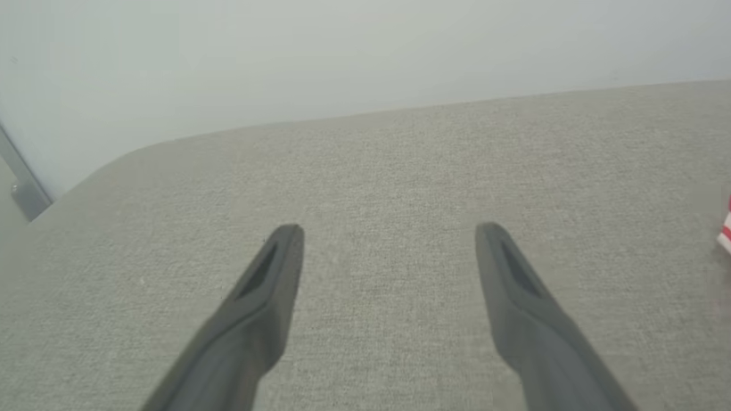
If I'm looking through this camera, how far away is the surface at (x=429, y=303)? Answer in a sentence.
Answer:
The depth of the surface at (x=429, y=303) is 225 mm.
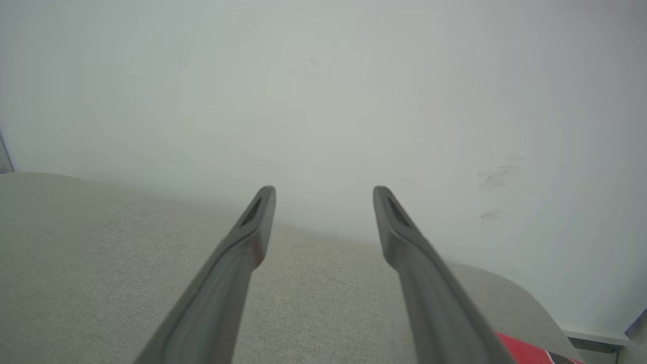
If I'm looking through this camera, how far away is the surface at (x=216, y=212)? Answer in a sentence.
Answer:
The depth of the surface at (x=216, y=212) is 466 mm.
